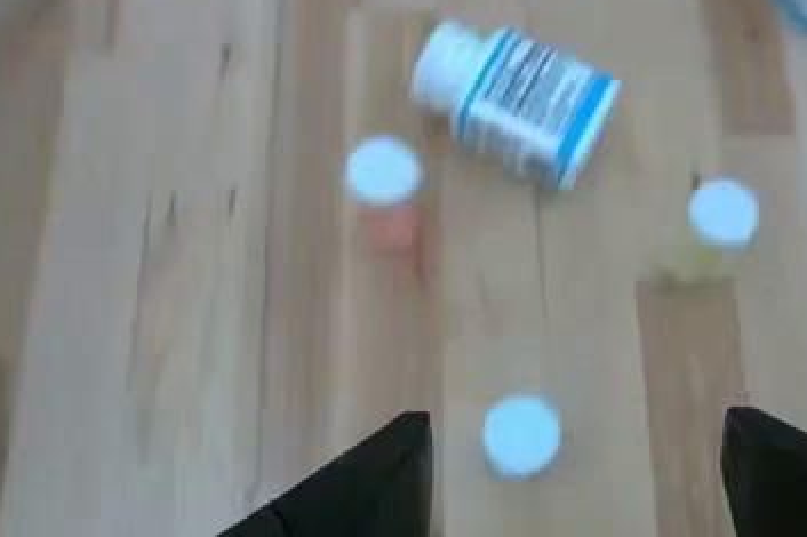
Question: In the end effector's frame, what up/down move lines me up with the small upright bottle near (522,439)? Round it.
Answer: It's 0.07 metres down.

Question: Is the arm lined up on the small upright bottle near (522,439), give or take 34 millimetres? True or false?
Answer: false

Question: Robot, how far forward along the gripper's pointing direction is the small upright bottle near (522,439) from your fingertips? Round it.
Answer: Still 0.13 metres.

